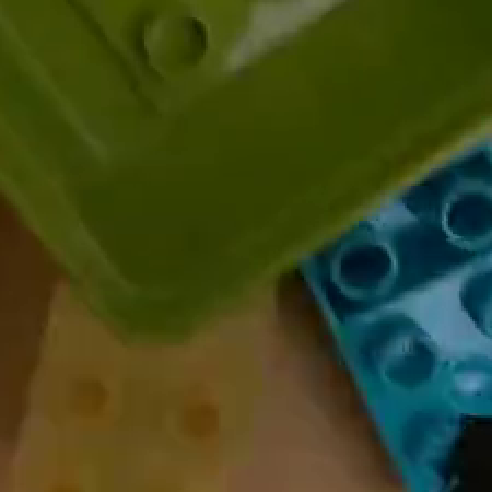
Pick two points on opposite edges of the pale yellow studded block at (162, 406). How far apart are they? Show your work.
Real span ≈ 3.3 cm
Edge pixels: (31, 378), (247, 425)
Span in the image = √((247 − 31)² + (425 − 378)²) = 221 px
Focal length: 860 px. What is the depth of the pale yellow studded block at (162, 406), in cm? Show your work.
Depth = focal length × real span ÷ span in the image = 860 × 3.3 ÷ 221 = 12.8 cm
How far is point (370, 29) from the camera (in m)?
0.107
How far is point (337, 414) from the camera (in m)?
0.147
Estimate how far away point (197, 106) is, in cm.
11.2
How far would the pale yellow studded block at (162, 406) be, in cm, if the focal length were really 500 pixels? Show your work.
Depth = focal length × real span ÷ span in the image = 500 × 3.3 ÷ 221 = 7.5 cm
